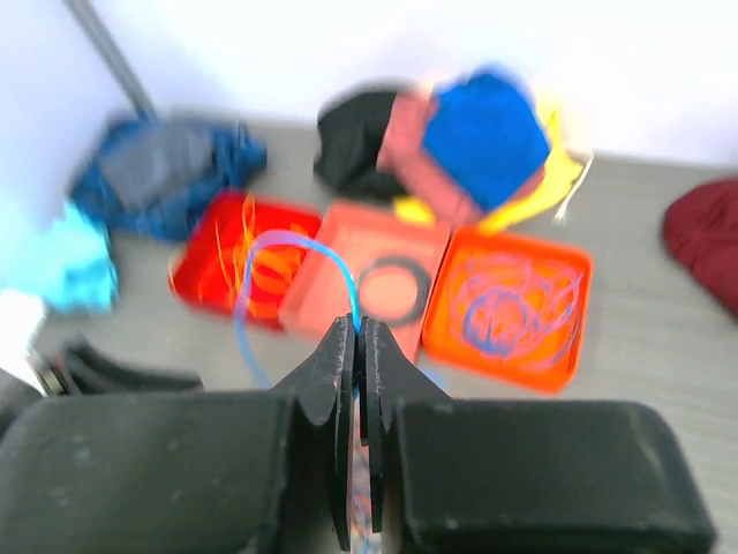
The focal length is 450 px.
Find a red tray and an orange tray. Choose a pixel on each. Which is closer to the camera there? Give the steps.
Red tray: pixel (205, 277), depth ≈ 70.3 cm
Orange tray: pixel (519, 289), depth ≈ 62.7 cm
Comparison: 62.7 < 70.3
Answer: orange tray
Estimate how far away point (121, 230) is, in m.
0.779
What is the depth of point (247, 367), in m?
0.621
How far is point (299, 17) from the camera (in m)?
0.692
